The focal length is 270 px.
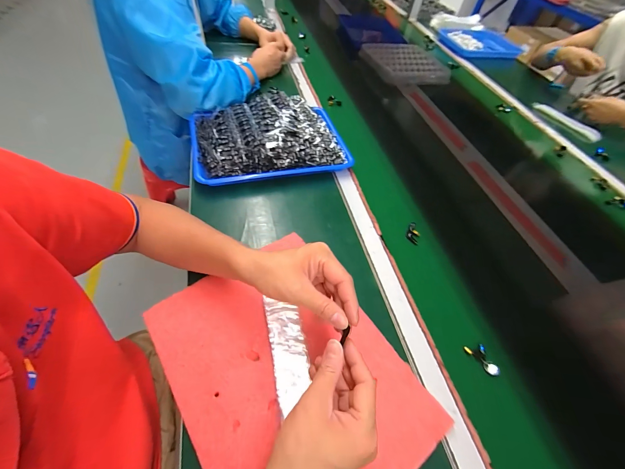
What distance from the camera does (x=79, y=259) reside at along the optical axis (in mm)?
306

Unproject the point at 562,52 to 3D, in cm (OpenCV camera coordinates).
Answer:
(82.7, -60.1, 90.0)

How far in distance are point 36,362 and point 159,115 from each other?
2.389 ft

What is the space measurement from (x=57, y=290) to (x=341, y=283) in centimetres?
28.8

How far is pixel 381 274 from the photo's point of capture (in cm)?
47.0

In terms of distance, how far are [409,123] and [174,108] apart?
162.0 centimetres

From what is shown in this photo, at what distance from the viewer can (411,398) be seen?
0.345m

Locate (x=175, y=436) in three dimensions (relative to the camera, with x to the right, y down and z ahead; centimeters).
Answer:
(-21.5, 31.8, 42.9)

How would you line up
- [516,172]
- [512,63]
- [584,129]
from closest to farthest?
1. [584,129]
2. [512,63]
3. [516,172]

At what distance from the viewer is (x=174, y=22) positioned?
58.2cm

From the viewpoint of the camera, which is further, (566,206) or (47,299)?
(566,206)

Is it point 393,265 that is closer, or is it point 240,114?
point 393,265

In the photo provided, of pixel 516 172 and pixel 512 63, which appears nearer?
pixel 512 63

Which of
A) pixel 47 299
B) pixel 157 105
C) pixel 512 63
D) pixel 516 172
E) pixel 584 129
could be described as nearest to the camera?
pixel 47 299

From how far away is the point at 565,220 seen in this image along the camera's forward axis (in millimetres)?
1249

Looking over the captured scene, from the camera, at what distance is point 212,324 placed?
37.9 cm

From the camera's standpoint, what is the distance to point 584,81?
99.0cm

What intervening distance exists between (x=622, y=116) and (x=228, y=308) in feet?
4.072

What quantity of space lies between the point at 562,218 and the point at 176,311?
5.293ft

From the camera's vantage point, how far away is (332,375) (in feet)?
0.870

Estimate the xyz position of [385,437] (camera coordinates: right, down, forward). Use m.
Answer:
(0.087, 0.242, 0.325)

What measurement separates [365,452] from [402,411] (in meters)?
0.133

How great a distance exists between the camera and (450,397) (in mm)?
364
